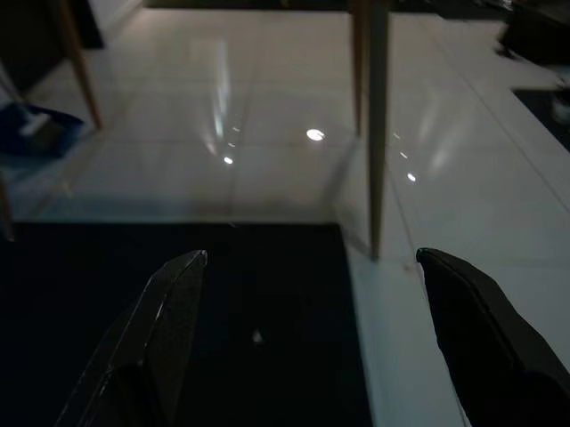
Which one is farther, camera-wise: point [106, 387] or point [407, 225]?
Of point [106, 387] and point [407, 225], the one with the larger depth is point [407, 225].
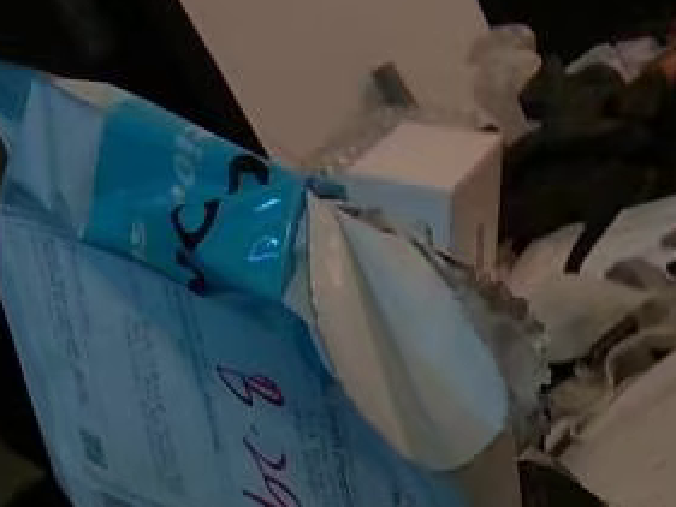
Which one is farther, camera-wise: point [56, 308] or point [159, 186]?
Of point [56, 308] and point [159, 186], the one with the larger depth is point [56, 308].
